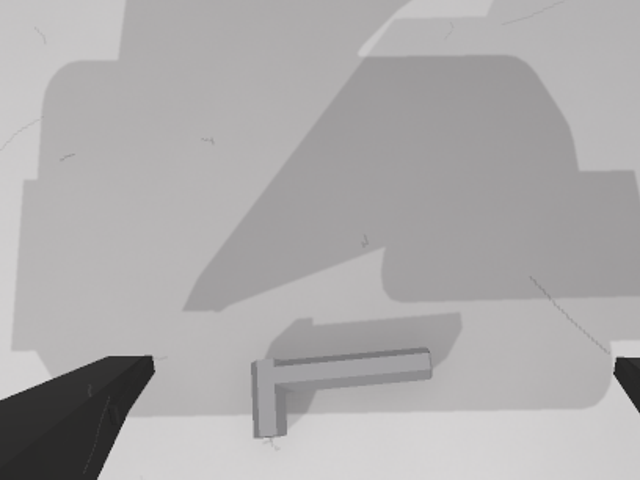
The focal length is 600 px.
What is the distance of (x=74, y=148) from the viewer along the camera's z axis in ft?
0.492

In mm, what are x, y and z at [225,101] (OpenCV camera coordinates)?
(-23, -34, 151)

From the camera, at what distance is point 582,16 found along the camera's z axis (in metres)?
0.153

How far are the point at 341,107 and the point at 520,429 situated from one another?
8.5cm

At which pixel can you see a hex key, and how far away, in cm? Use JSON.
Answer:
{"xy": [327, 377], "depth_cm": 12.0}

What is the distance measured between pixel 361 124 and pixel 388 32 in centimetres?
2.7

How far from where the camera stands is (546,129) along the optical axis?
0.142 m

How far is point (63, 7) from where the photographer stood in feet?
0.540

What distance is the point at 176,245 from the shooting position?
0.457ft

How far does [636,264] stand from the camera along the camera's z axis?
12.9 cm

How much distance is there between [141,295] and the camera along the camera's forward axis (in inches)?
5.34

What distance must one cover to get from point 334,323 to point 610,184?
0.072m

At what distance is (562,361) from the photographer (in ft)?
0.404

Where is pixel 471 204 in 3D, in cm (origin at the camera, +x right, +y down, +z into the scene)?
(3.5, -0.8, 13.7)

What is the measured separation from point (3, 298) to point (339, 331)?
74 millimetres
